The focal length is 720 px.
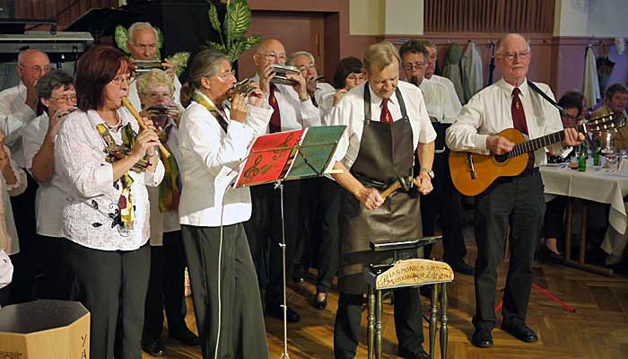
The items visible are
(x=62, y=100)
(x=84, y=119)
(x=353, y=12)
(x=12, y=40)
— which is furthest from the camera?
(x=353, y=12)

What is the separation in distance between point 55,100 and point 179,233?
97cm

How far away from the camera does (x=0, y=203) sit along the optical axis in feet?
10.4

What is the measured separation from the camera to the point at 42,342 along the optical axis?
94.3 inches

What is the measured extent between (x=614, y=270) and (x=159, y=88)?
3818 mm

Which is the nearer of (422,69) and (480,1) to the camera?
(422,69)

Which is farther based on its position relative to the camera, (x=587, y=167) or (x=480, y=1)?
(x=480, y=1)

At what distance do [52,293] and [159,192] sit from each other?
92 cm

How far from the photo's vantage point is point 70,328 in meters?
2.49

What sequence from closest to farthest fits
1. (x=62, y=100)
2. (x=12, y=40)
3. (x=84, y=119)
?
(x=84, y=119) < (x=62, y=100) < (x=12, y=40)

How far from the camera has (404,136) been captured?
145 inches

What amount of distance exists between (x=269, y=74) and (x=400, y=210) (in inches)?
51.2

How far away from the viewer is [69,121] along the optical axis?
3061mm

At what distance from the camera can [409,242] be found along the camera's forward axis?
11.7 ft

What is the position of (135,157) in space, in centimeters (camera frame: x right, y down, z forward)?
(-75, -9, 305)

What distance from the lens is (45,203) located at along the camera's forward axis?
370 cm

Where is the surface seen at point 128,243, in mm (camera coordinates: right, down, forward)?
(-807, 280, 3143)

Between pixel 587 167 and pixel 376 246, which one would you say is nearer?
pixel 376 246

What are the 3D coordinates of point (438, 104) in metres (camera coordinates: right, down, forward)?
(0.98, -0.59, 5.68)

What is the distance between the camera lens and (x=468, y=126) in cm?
418

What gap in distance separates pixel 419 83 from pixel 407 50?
0.89 ft

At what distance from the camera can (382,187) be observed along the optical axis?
3.69 m

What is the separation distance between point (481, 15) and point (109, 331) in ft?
20.9
